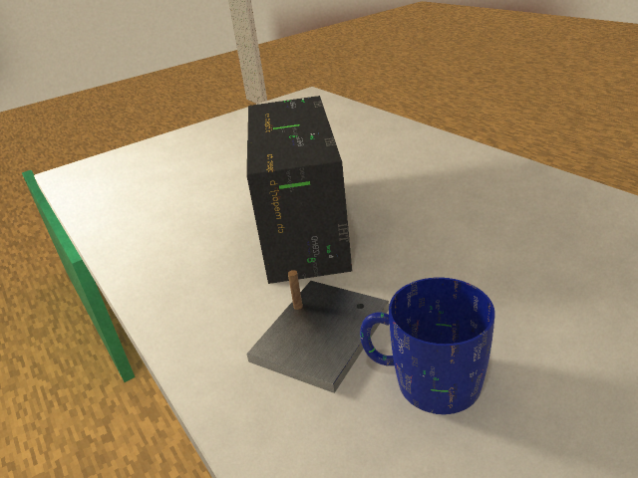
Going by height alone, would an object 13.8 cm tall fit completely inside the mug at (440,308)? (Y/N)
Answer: N
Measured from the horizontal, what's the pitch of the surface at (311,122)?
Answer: About 0°
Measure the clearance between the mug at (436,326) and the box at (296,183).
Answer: About 15.9 cm
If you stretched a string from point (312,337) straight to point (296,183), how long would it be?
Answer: About 17.3 cm
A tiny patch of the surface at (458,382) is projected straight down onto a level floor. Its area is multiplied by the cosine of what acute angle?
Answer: About 86°
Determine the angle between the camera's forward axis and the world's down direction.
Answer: About 57°
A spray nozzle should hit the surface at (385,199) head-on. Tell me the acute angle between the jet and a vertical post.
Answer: About 0°
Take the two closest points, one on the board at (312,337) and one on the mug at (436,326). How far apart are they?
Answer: About 2.6 cm
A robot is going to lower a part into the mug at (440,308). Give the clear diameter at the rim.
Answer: About 8.6 cm
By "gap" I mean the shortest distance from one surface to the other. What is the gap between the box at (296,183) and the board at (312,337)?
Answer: About 2.1 cm
